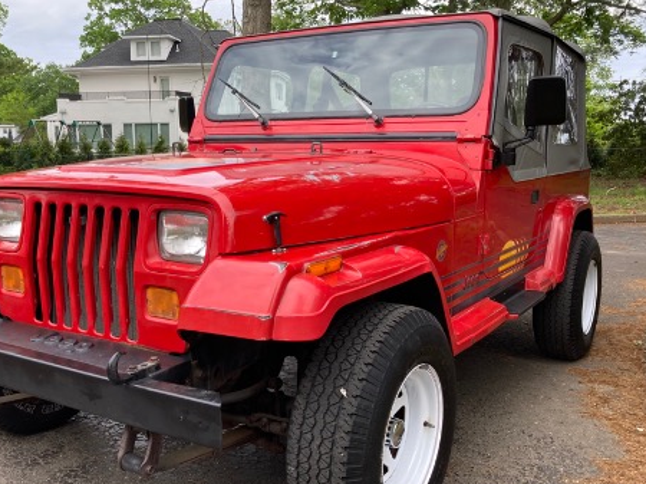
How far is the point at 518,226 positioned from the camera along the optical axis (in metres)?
3.91

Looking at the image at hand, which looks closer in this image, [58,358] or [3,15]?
[58,358]

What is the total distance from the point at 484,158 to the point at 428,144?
272mm

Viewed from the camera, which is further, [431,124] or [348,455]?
[431,124]

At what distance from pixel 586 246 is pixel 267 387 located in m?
2.93

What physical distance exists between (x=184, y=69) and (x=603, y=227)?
30331 millimetres

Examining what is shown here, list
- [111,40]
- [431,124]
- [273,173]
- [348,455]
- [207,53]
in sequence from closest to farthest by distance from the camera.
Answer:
[348,455] → [273,173] → [431,124] → [207,53] → [111,40]

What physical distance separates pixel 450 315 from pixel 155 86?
38465 millimetres

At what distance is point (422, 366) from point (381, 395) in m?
0.37

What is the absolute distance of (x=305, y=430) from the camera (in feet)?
6.87

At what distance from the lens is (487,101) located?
339cm

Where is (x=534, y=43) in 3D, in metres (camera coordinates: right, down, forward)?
(1.19, -1.11, 4.02)

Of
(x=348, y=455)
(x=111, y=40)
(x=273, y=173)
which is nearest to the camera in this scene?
(x=348, y=455)

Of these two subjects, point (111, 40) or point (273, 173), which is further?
point (111, 40)

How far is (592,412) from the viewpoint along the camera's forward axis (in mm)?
3730

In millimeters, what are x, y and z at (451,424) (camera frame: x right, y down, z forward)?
(484, 688, 2614)

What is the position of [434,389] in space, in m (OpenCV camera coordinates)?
(0.41, 0.55, 2.57)

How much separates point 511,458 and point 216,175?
75.3 inches

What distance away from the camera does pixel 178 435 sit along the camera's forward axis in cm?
195

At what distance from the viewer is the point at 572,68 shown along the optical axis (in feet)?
16.3

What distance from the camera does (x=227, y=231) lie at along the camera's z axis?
6.76 feet

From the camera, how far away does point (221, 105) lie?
397 cm

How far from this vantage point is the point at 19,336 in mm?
2416
